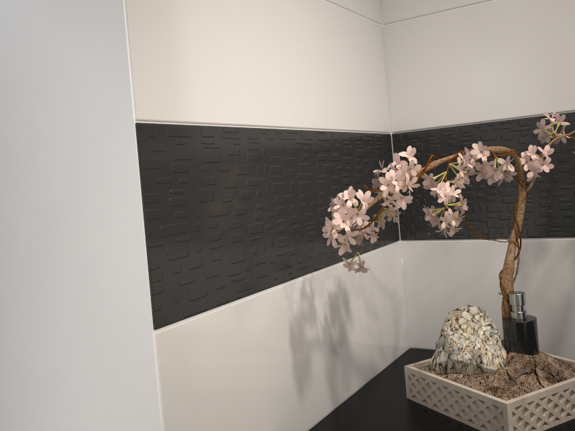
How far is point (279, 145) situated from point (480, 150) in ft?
1.22

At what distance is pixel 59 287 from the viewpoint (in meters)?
0.89

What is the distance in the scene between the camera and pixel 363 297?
1344mm

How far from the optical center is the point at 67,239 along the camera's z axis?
869 mm

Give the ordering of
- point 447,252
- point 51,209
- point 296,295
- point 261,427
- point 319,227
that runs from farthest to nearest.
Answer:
point 447,252
point 319,227
point 296,295
point 261,427
point 51,209

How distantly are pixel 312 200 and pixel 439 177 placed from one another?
460mm

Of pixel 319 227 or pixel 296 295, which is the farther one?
pixel 319 227

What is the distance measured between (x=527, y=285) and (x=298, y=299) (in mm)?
612

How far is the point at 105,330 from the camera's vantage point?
84cm

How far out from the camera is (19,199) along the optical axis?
921 mm

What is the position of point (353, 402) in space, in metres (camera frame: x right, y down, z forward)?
(0.13, 0.38, 1.23)

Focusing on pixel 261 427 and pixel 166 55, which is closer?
pixel 166 55

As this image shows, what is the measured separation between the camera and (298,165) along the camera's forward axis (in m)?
1.13

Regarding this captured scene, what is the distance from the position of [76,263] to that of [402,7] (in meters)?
1.05

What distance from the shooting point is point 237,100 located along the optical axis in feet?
3.18

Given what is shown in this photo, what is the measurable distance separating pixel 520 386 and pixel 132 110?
0.81 m

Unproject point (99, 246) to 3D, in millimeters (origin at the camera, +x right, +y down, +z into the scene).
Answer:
(-264, 43, 833)

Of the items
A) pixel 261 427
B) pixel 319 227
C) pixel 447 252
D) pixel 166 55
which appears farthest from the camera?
pixel 447 252

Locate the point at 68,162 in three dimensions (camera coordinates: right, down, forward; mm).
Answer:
(-317, -77, 852)

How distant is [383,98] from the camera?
1498mm

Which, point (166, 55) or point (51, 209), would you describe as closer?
point (166, 55)

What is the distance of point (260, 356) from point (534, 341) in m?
0.53

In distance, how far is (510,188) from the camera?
1.40 m
